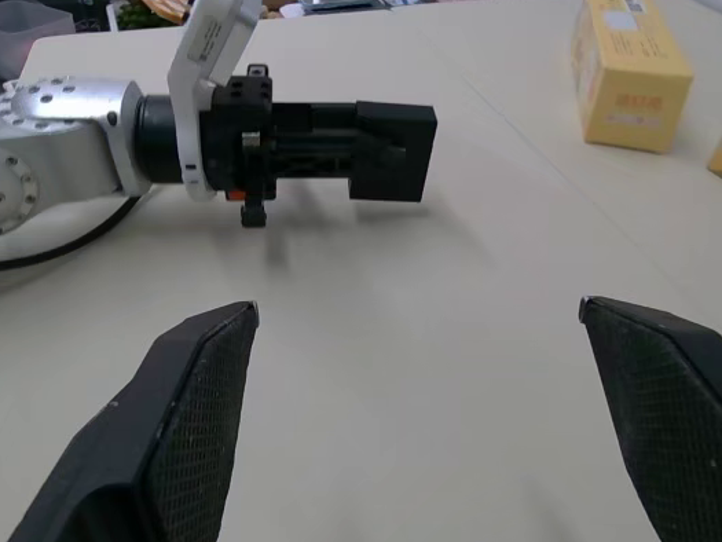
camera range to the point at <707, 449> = 2.6 inches
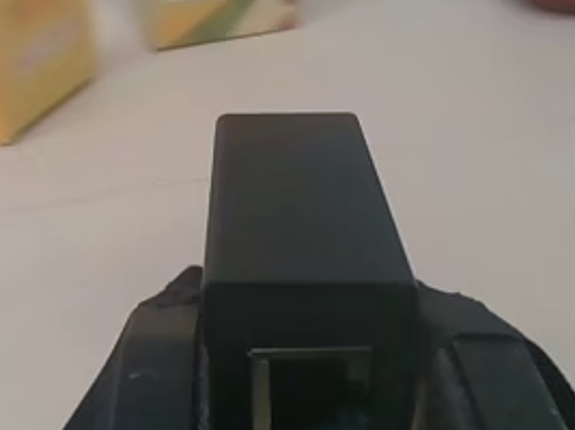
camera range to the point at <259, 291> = 3.0 inches
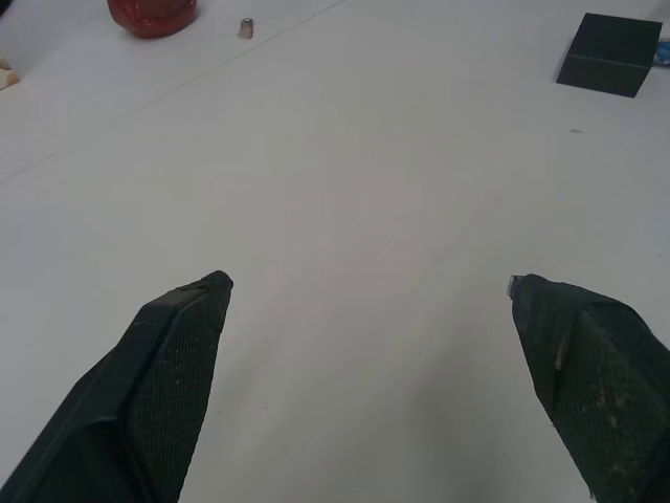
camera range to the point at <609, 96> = 9.7 inches
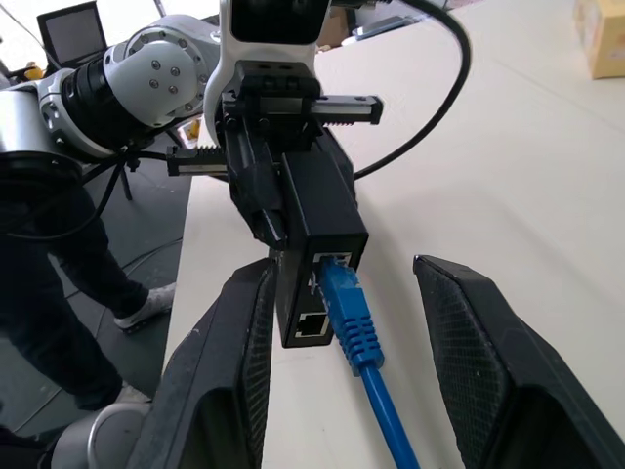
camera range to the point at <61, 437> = 13.8 inches
